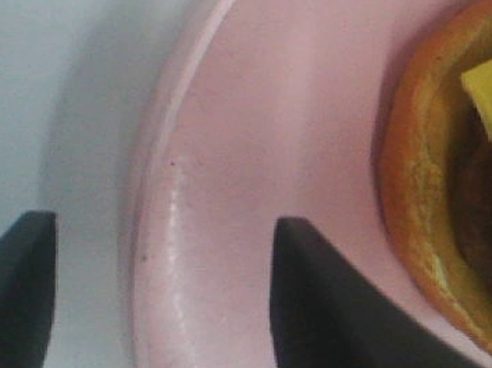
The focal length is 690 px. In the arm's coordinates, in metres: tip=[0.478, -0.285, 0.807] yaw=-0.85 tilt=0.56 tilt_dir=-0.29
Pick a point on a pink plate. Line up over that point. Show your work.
Pink plate: pixel (284, 125)
Going straight down, the gripper lands at: (80, 207)
Offset right in the picture ≈ 0.054 m
Offset up in the picture ≈ 0.016 m
Picture right, in the arm's axes = (cos(yaw), sin(yaw)) = (cos(-0.85), sin(-0.85)) = (0.660, -0.751)
Picture up, in the arm's axes = (-sin(yaw), cos(yaw)) = (0.751, 0.660)
Move = offset right × picture right + offset up × picture up = 0.054 × (0.660, -0.751) + 0.016 × (0.751, 0.660) = (0.048, -0.030) m
Goal = tip + move = (0.478, -0.285) + (0.048, -0.030) = (0.526, -0.315) m
Distance to move = √(0.048² + (-0.030)²) = 0.057 m
Lined up before the move (within 0.02 m)? 0.057 ≥ 0.02, so no
